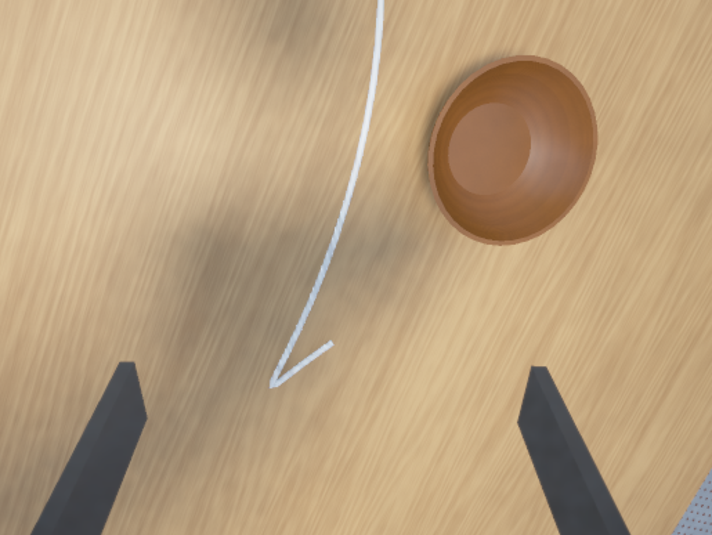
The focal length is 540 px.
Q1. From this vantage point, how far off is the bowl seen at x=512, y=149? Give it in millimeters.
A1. Looking through the camera, the bowl seen at x=512, y=149 is about 353mm away.

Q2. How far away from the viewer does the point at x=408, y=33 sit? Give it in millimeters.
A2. The point at x=408, y=33 is at a depth of 315mm.

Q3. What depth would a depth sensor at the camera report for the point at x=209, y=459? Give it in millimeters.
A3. The point at x=209, y=459 appears at a camera distance of 364mm.

